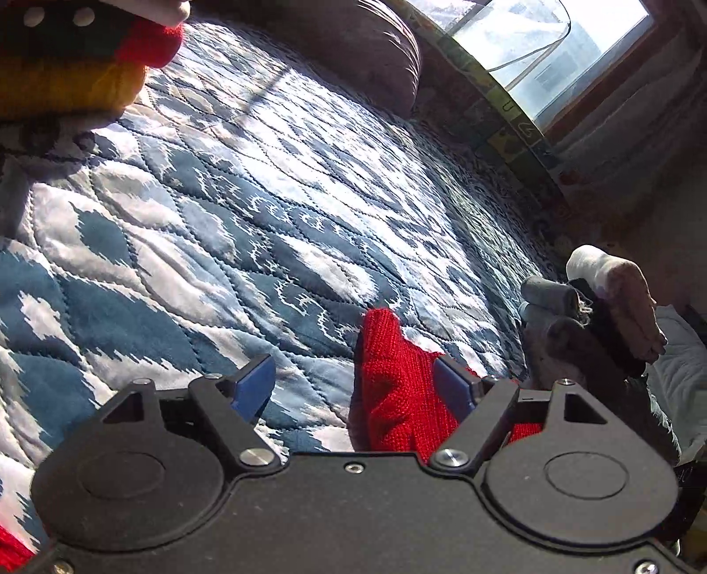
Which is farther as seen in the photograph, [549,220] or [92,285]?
[549,220]

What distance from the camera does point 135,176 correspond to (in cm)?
15.6

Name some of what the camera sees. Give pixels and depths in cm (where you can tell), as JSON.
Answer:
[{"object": "window", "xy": [553, 44]}, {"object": "red garment", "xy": [398, 389], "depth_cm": 16.6}]

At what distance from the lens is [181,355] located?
0.12 m

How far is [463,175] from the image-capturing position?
1151mm

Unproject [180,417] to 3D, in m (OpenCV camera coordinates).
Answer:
(-0.050, 0.038, 0.080)

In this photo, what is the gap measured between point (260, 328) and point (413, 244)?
23.4 centimetres

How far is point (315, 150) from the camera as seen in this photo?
1.170 feet

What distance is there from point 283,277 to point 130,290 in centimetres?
9.5

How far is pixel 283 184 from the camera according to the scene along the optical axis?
0.870ft

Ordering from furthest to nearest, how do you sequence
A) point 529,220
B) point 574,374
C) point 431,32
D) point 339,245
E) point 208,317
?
point 529,220
point 431,32
point 574,374
point 339,245
point 208,317

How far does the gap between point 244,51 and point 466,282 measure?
542 mm

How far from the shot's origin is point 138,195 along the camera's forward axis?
151 millimetres

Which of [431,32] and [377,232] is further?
[431,32]

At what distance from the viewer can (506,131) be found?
4.471 ft

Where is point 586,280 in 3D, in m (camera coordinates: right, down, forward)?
(0.349, -0.007, 0.410)

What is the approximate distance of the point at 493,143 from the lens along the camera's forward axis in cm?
143.1

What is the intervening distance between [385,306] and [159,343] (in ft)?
0.55
